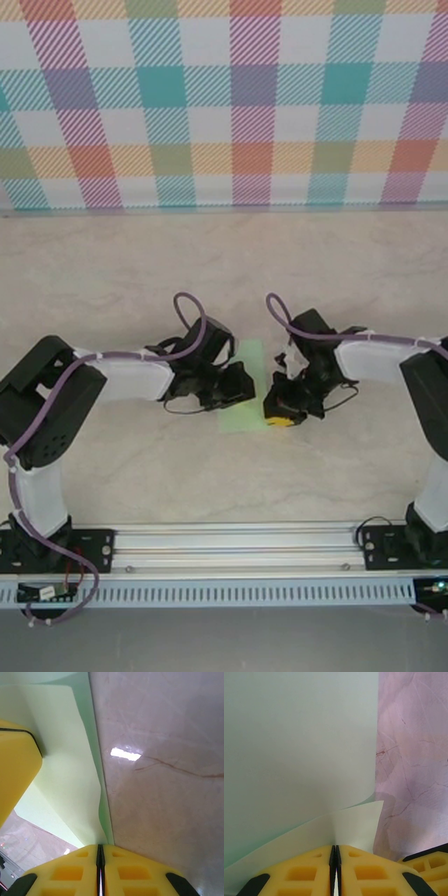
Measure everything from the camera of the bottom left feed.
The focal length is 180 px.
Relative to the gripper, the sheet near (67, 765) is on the left.
